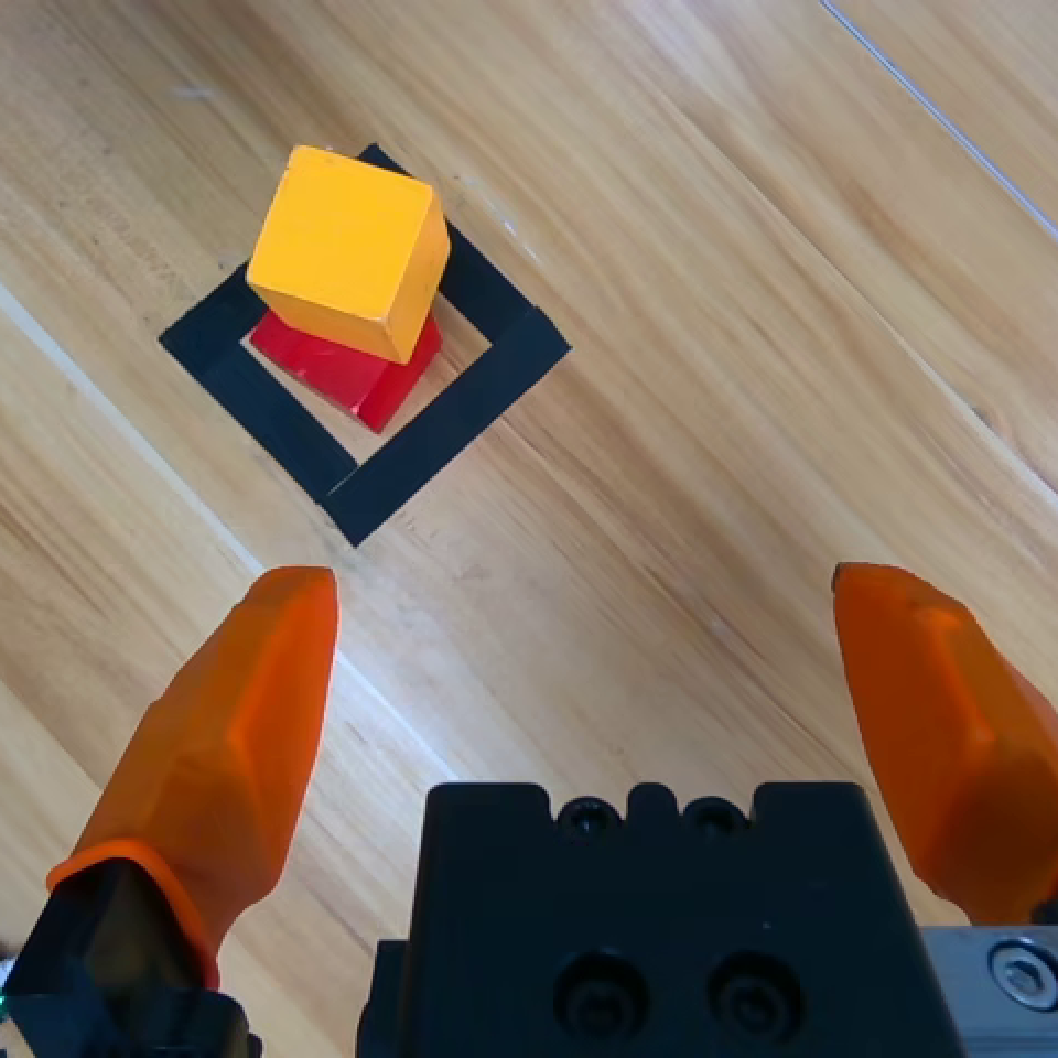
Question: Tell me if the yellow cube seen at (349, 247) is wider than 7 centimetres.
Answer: no

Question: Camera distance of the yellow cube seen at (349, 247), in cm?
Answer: 22 centimetres

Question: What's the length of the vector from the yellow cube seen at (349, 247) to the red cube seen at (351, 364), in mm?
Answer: 45 millimetres

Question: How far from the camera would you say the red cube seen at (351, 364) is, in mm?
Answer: 260 millimetres

